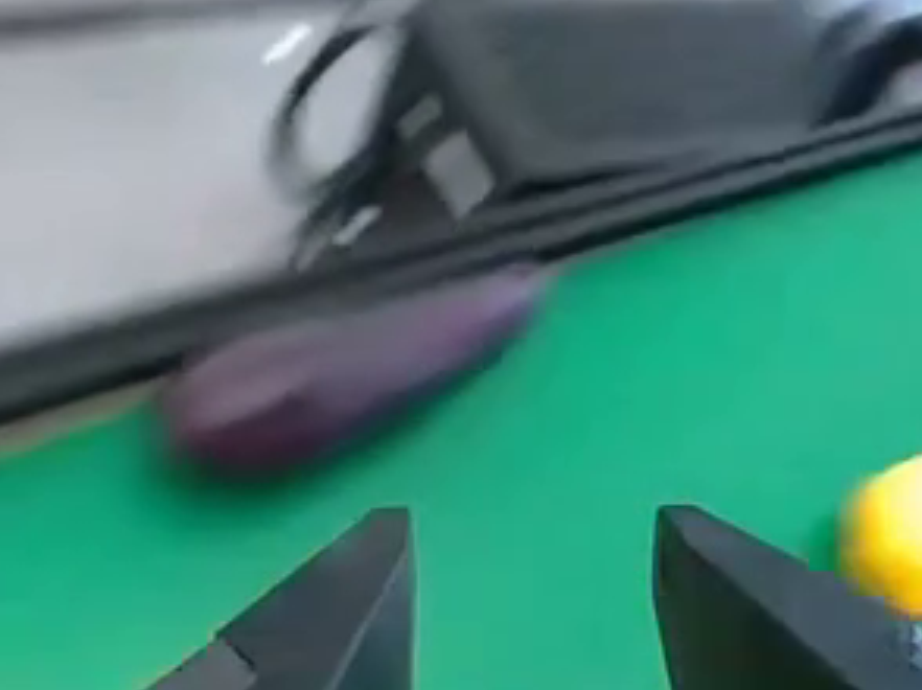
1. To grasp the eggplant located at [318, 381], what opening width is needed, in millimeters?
37 millimeters, roughly.
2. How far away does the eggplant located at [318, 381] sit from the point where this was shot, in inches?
It's roughly 11.9 inches from the lens.
